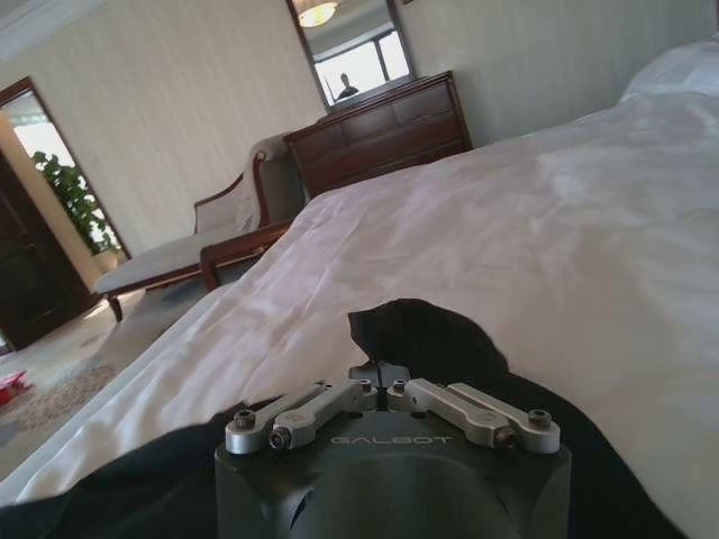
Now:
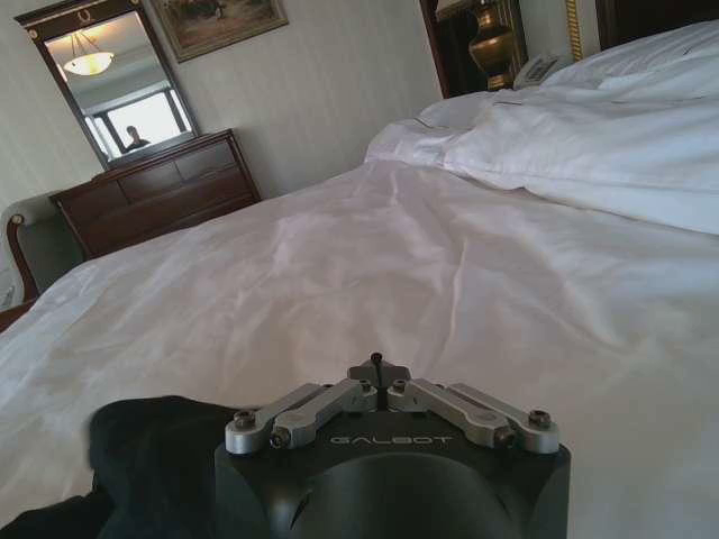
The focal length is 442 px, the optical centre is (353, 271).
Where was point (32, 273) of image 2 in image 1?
[266, 202]
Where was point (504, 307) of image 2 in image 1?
out of view
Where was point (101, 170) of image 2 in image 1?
[325, 113]
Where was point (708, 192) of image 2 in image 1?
out of view
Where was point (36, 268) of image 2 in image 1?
[270, 199]
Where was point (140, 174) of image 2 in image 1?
[361, 117]
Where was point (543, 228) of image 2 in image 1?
out of view
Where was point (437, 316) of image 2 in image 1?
out of view
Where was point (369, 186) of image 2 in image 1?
[659, 120]
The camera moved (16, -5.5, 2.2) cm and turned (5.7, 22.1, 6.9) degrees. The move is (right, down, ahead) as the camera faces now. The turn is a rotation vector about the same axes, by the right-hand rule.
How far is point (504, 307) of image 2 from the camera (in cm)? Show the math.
In image 1: out of view, so can't triangulate
Depth by eye ~ 41.9 cm
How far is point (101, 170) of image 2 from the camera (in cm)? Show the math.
In image 1: (325, 113)
Lens distortion: small
Corrected for the turn = (325, 113) rotated by (-5.7, -22.1, -6.9) degrees = (126, 162)
Parallax in x = 126 - 101 = 25 px
Pixels from centre = 126 - 353 = -227 px
Depth = (focal length * move right - pixels from centre * move ahead) / parallax = (442 * 16 - (-227) * 2.2) / 25 = (7072 - (-499.4)) / 25 = 7571.4 / 25 = 302.9 cm
